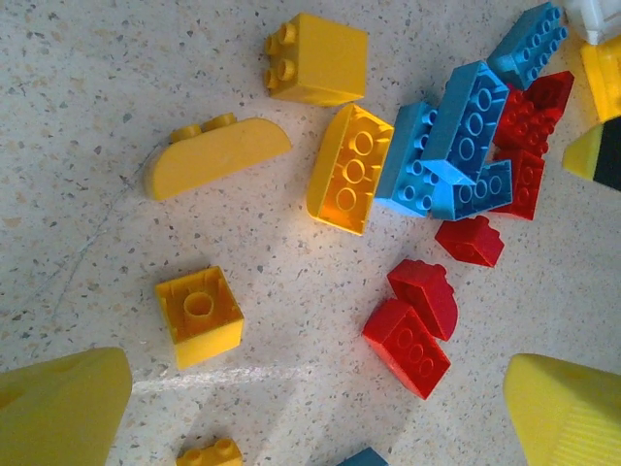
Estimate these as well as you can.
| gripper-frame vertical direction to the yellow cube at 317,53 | up |
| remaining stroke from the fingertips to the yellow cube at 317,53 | 0.123 m |
